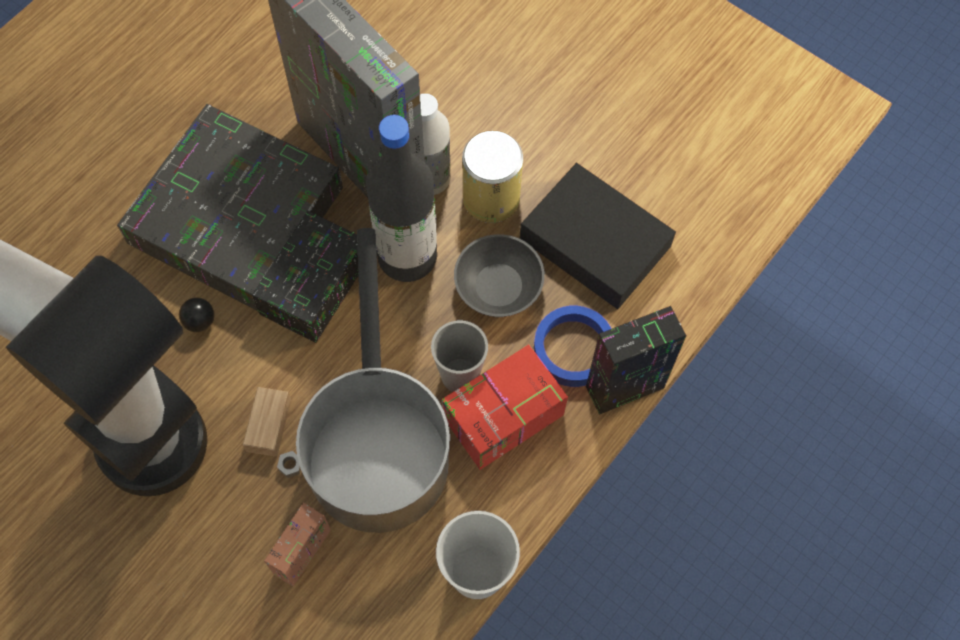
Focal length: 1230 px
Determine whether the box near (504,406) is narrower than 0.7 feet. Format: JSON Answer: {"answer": true}
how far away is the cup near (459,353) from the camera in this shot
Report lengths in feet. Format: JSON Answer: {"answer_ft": 5}
